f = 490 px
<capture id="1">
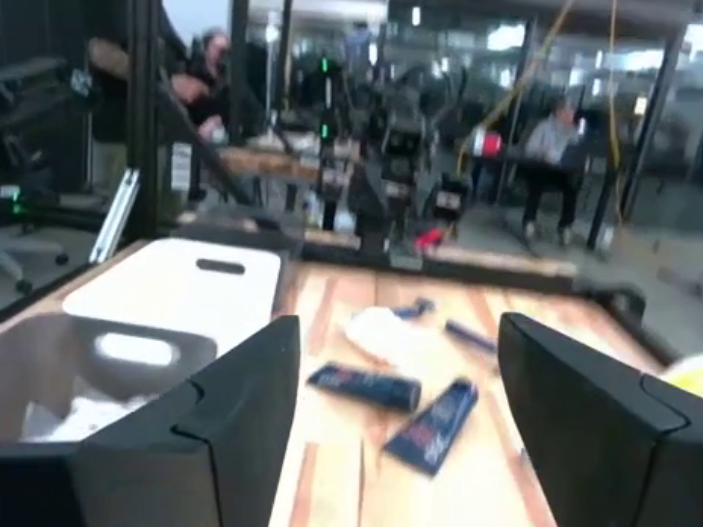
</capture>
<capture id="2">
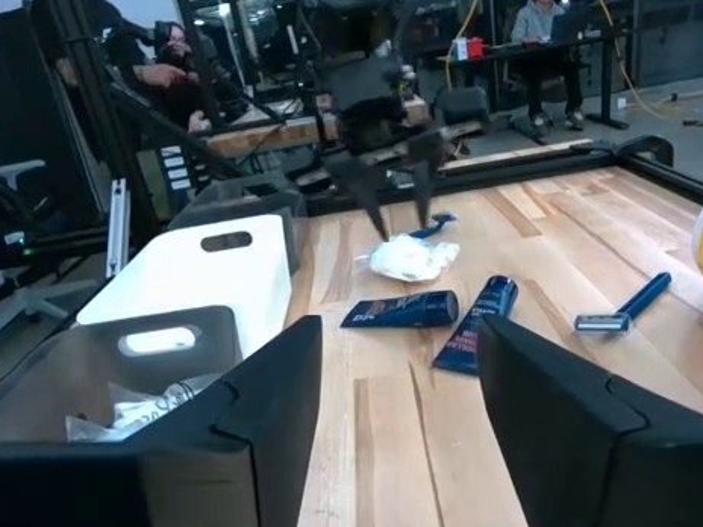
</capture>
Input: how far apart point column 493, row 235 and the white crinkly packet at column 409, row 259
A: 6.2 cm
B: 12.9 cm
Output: B
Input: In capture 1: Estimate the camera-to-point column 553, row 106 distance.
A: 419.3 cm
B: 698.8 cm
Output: A
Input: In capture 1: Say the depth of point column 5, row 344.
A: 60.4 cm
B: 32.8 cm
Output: B
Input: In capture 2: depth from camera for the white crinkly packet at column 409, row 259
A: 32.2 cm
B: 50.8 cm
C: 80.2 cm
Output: B
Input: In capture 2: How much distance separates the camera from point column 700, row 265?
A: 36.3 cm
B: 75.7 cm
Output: A
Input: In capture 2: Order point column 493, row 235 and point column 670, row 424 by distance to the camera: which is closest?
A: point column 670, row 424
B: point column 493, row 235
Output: A
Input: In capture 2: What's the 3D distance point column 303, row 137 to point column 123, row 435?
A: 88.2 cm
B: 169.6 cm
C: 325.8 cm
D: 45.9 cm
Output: B
